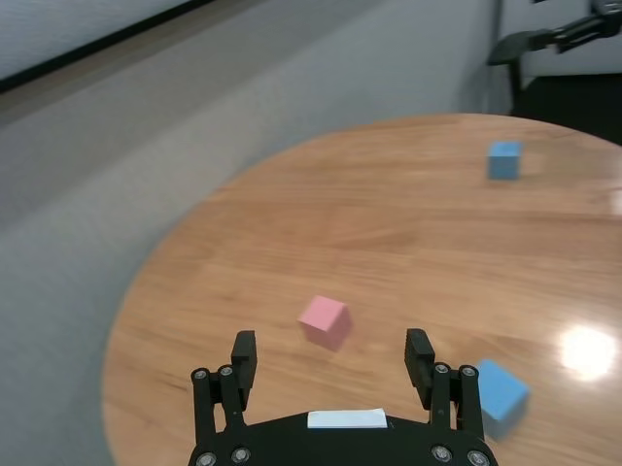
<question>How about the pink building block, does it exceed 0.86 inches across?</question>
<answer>Yes</answer>
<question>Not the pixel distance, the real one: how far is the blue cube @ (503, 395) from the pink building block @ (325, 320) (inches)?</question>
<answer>5.3 inches</answer>
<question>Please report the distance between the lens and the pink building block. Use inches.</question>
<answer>12.2 inches</answer>
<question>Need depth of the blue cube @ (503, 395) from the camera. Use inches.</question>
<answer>8.9 inches</answer>
